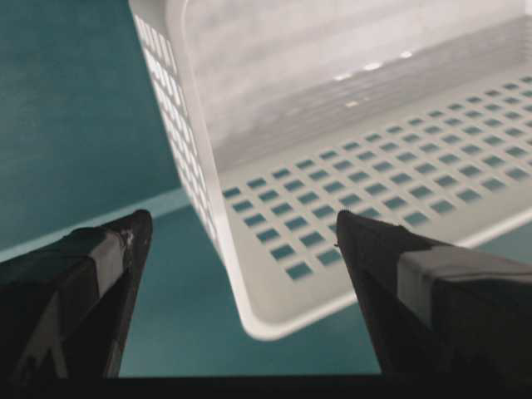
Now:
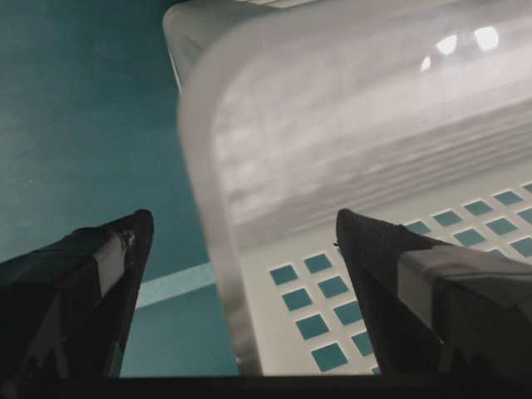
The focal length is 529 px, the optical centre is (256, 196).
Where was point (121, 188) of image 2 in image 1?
[106, 128]
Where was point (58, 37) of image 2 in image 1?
[59, 13]
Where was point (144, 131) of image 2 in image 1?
[122, 83]
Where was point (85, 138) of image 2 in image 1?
[79, 89]
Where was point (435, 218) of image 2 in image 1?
[341, 147]
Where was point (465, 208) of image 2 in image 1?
[363, 139]
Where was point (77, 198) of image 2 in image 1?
[73, 136]
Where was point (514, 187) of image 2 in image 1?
[397, 122]
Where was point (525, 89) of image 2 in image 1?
[399, 49]
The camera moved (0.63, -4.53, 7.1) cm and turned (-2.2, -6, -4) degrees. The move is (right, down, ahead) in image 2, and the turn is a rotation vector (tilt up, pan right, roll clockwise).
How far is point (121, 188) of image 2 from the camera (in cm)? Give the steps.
Match in image 1: (106, 128)
Lens distortion: small
Corrected for the turn = (106, 128) rotated by (2.2, 6, 4) degrees = (169, 101)
Parallax in y = 101 - 188 = -87 px
Pixels from centre = 101 - 196 = -95 px
Depth = (focal length * move down - pixels from centre * move ahead) / parallax = (529 * (-4.53) - (-95) * 7.1) / (-87) = (-2396.37 - (-674.5)) / (-87) = -1721.87 / (-87) = 19.8 cm
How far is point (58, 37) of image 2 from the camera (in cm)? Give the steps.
Match in image 1: (59, 13)
Lens distortion: small
Corrected for the turn = (59, 13) rotated by (2.2, 6, 4) degrees = (131, -15)
Parallax in x = 131 - 58 = 73 px
Pixels from centre = 131 - 256 = -125 px
Depth = (focal length * move right - pixels from centre * move ahead) / parallax = (529 * 0.63 - (-125) * 7.1) / 73 = (333.27 - (-887.5)) / 73 = 1220.77 / 73 = 16.7 cm
